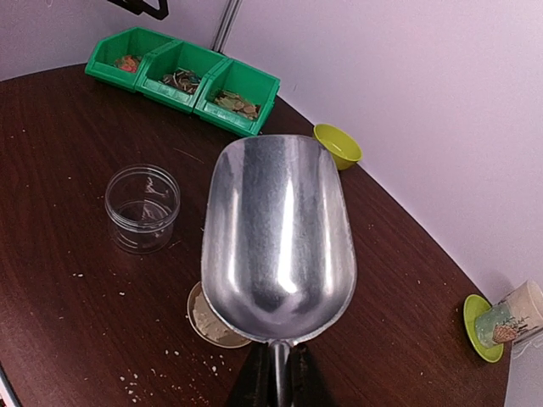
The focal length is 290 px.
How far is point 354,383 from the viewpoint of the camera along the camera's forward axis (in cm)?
29.1

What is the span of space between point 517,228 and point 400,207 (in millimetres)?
277

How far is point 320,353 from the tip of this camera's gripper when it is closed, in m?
0.25

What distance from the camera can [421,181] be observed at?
1.882 feet

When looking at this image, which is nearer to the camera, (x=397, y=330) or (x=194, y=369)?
(x=194, y=369)

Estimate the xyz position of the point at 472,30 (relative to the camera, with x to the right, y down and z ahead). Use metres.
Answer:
(0.374, -0.327, 0.390)

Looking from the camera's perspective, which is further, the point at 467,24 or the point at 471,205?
the point at 471,205

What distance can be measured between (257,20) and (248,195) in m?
0.75

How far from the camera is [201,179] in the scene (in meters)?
0.41

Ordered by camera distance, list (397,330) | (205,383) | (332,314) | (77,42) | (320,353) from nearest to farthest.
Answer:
(332,314)
(205,383)
(320,353)
(397,330)
(77,42)

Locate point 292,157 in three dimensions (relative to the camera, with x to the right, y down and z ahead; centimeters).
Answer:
(0.8, -2.3, 14.7)

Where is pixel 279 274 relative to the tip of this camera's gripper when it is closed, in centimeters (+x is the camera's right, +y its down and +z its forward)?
(0.0, -2.4, 2.6)

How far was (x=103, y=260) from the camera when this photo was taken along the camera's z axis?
0.27 m

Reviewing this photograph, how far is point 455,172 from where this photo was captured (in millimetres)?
517

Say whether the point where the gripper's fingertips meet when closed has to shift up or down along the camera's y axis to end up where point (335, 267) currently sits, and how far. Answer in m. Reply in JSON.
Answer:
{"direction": "up", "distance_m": 0.027}

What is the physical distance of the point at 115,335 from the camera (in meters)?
0.23

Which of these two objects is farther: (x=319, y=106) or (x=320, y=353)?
(x=319, y=106)

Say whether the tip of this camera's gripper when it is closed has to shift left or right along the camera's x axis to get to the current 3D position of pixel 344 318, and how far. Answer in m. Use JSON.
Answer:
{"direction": "right", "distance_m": 0.088}

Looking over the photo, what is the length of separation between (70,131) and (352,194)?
0.51 m

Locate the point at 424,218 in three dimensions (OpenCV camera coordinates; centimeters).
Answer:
(33.8, 3.8, 59.4)

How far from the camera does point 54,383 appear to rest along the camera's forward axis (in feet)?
0.55

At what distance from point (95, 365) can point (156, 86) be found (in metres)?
0.44

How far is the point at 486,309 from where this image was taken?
469 millimetres

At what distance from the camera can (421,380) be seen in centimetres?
32.3

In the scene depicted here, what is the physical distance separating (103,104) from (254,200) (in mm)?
449

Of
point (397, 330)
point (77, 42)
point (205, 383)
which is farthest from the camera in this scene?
point (77, 42)

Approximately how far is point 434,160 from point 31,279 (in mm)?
692
